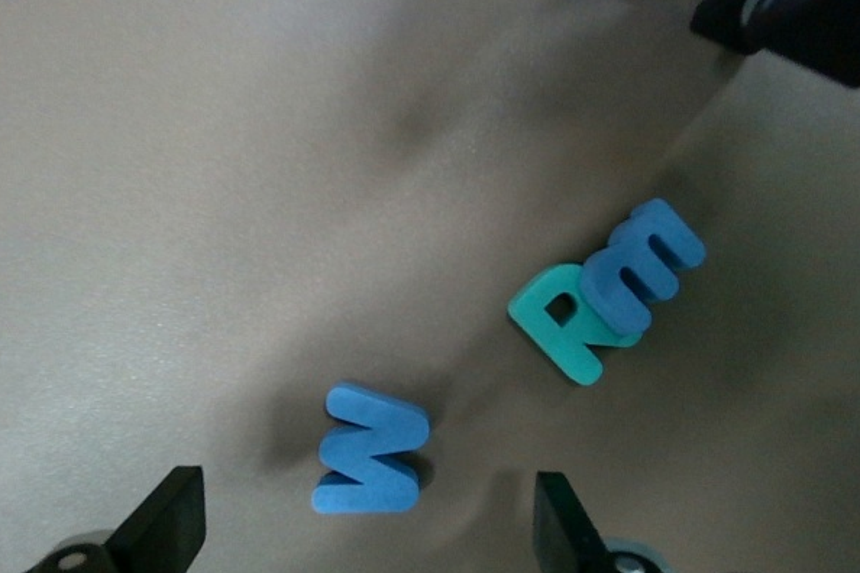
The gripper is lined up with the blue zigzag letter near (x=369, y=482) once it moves 0mm left and 4mm up.
